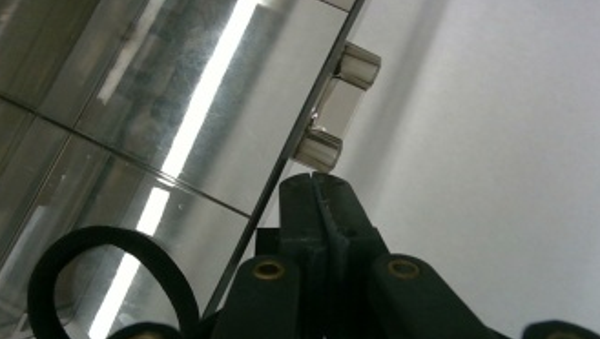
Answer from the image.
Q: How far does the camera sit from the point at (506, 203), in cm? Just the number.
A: 18.4
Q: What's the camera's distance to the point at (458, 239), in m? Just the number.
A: 0.181
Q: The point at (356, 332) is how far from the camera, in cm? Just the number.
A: 8.0
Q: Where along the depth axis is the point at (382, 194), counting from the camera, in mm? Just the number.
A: 185
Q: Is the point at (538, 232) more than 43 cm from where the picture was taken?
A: Nope
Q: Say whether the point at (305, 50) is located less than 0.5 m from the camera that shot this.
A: Yep
